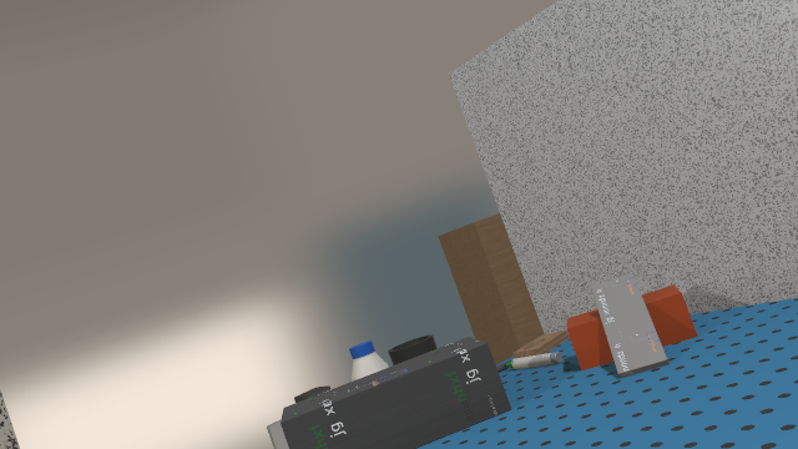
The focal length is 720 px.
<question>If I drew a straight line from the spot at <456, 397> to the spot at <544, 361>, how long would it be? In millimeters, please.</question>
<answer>199</answer>
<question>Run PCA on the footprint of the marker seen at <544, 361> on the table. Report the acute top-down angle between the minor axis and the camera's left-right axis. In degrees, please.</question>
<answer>41</answer>
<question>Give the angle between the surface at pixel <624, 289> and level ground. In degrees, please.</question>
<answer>32</answer>
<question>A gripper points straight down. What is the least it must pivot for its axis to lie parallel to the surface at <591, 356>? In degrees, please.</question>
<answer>0</answer>
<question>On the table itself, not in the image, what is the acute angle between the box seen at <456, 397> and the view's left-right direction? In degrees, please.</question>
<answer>8</answer>
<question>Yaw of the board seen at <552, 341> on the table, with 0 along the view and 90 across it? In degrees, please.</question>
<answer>44</answer>
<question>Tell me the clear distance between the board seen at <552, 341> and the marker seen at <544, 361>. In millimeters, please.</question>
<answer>38</answer>
